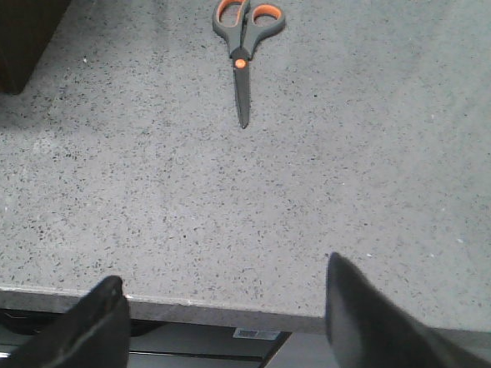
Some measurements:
What lateral and vertical jog brings the TCP onto the line toward the scissors (centimeters)? Answer: 1.6 centimeters right and 7.0 centimeters up.
Approach-axis distance from fingertips to the scissors, please. Answer in centimeters. Answer: 36.1 centimeters from the fingertips.
